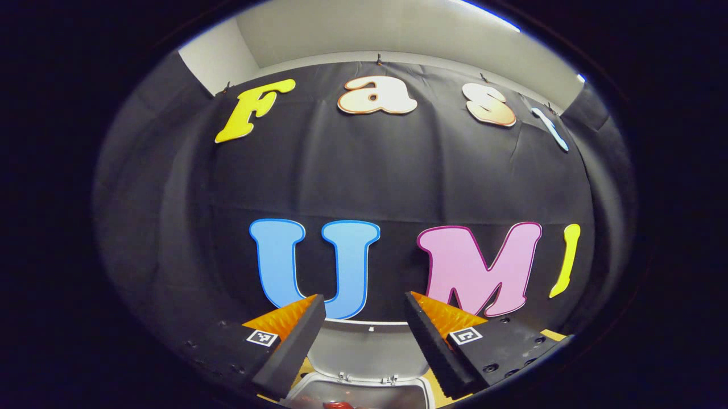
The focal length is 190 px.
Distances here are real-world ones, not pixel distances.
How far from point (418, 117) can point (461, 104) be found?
0.178 meters

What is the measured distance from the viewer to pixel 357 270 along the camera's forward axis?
0.369 meters

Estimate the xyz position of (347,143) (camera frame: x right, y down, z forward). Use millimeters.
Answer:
(-39, -180, 411)

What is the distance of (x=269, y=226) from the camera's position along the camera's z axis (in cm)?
39.9

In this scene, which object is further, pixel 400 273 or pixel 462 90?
pixel 462 90

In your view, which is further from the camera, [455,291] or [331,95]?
[331,95]

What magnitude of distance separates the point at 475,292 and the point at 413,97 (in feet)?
2.027

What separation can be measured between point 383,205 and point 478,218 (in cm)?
22.3

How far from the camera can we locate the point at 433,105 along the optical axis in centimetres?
41.3

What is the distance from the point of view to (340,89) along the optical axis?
0.454 meters

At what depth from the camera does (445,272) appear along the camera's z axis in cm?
34.4

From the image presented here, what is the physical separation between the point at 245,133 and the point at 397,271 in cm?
62.6

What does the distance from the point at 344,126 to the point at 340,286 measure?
44.1cm

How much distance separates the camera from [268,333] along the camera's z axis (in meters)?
0.070

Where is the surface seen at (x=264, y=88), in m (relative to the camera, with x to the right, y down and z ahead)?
(-0.391, -0.539, 0.476)

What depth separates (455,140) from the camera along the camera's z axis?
386 mm

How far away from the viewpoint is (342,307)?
36.4 cm

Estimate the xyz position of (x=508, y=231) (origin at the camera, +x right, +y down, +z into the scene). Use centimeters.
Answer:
(34.6, 6.1, 33.1)

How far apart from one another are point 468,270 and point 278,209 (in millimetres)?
468

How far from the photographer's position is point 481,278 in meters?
0.327
